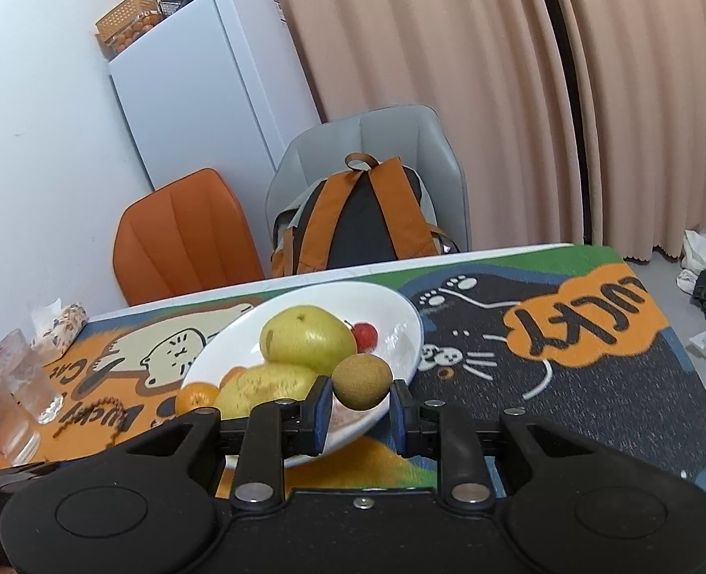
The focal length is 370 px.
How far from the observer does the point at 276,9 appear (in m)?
1.084

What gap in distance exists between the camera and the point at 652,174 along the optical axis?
3.630 feet

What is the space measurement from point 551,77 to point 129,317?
1.478 meters

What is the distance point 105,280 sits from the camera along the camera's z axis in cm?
96.6

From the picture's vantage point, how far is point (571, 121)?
1.106 meters

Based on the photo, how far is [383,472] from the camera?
211 millimetres

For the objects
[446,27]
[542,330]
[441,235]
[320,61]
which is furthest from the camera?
[320,61]

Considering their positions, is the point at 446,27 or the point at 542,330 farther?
the point at 446,27

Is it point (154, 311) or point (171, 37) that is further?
point (171, 37)

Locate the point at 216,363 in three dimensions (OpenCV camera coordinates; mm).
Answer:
(-125, 69, 318)

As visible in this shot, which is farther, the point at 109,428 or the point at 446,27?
the point at 446,27

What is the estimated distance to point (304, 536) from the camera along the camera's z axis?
4.7 cm

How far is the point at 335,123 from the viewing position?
0.834 m

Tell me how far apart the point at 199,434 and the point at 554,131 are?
1495 millimetres

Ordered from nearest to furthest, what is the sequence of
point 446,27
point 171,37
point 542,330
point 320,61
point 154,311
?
point 542,330, point 154,311, point 171,37, point 446,27, point 320,61

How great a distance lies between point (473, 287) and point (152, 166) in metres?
1.189

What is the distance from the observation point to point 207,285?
1118 millimetres

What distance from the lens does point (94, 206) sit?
36.96 inches

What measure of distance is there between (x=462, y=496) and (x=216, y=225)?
1.095 meters

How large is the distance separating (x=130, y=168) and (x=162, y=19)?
538 millimetres

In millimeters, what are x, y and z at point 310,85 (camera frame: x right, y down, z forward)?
(-172, -803, 1315)

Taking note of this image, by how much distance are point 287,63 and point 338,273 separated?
1.045 m

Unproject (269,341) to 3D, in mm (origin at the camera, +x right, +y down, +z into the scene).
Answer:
(-63, 41, 271)
